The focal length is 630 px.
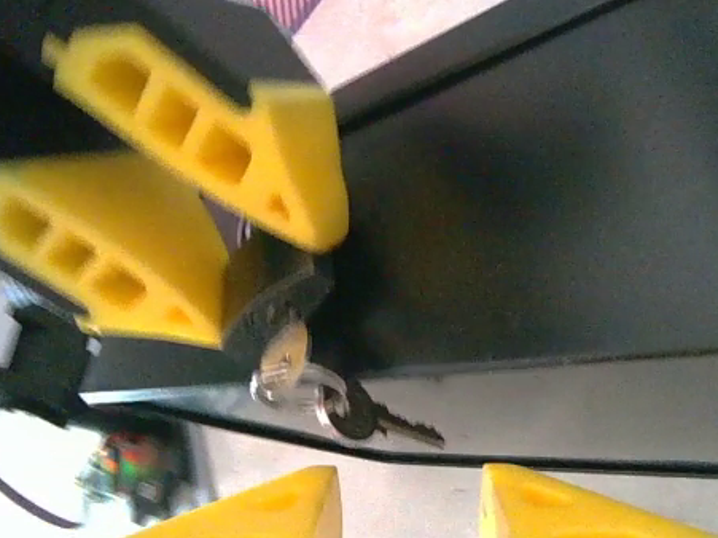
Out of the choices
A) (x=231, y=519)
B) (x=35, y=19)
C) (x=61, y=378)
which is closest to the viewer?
(x=231, y=519)

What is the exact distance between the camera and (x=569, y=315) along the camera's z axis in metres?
0.104

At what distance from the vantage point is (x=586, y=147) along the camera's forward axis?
112mm

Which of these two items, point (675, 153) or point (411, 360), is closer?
point (675, 153)

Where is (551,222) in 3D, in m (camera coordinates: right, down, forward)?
(0.035, -0.009, 0.112)

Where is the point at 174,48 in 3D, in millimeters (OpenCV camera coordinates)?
(-35, -41, 119)

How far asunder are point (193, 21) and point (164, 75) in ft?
0.039

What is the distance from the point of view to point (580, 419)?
0.496ft

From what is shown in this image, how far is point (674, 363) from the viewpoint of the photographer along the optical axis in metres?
0.093

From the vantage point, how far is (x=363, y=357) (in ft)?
0.440

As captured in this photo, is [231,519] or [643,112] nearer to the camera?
[231,519]

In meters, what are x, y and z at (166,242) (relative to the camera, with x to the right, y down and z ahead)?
(-0.046, -0.006, 0.154)

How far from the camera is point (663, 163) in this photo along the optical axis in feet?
0.328

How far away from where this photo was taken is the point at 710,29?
102 mm

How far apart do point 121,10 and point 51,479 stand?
65.3cm

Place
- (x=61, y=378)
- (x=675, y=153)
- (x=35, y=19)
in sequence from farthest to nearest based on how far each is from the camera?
(x=61, y=378), (x=35, y=19), (x=675, y=153)

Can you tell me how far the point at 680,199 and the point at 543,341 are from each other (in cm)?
3.2

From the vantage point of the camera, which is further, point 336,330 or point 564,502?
point 336,330

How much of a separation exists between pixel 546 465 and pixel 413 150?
7.37 inches

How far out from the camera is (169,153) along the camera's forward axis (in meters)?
0.130

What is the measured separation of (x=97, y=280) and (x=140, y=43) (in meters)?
0.056

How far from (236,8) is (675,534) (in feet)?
0.439

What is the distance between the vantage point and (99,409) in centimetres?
49.3
